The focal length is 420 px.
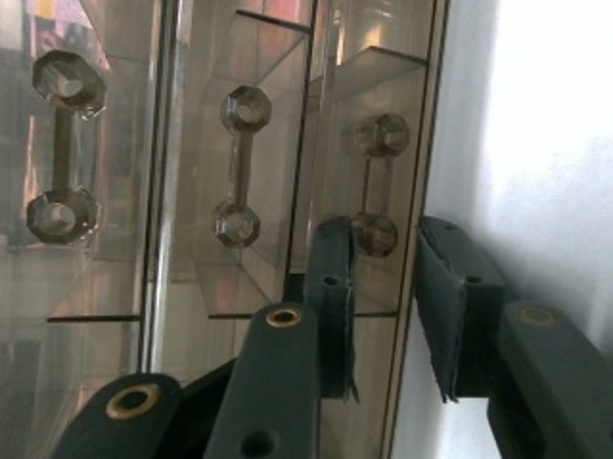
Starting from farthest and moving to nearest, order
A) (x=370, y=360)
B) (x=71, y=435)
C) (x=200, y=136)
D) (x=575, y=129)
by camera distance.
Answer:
(x=370, y=360) → (x=200, y=136) → (x=575, y=129) → (x=71, y=435)

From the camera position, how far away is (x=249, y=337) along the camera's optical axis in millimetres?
63

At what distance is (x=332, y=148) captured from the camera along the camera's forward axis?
0.10 meters

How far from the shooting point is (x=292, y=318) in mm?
69

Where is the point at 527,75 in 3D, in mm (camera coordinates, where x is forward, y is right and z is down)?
(85, 47, -33)

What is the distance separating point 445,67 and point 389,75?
17 millimetres

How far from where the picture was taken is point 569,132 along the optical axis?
7.5cm

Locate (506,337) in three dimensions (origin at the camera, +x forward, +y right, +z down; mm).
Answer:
(59, 30, 16)

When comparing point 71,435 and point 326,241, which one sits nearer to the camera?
point 71,435

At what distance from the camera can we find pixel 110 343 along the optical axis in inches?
3.78

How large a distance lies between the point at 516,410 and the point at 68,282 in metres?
0.09

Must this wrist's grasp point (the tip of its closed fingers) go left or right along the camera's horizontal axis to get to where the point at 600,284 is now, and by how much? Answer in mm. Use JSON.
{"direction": "right", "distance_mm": 32}

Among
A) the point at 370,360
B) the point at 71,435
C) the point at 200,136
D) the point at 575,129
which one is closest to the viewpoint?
the point at 71,435

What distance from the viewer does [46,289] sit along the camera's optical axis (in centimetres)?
9.0

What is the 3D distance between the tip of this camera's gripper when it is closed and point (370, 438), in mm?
55

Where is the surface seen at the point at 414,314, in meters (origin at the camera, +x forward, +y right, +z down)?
(0.115, 0.031, 0.024)

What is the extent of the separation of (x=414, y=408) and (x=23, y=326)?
97 millimetres

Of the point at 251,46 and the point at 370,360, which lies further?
the point at 370,360

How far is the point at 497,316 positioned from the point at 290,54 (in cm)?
7.4

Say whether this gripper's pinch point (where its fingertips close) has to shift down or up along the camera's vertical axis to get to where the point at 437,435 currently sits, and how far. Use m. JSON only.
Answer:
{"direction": "down", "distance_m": 0.046}

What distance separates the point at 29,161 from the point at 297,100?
57 mm

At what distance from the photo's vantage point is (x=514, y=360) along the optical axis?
2.18 inches

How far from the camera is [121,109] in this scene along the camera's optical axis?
0.09m

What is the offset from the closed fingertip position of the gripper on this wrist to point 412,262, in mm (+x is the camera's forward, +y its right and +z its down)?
(2, 11, 2)

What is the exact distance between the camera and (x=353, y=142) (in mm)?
106

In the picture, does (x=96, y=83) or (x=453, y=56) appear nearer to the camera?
(x=96, y=83)
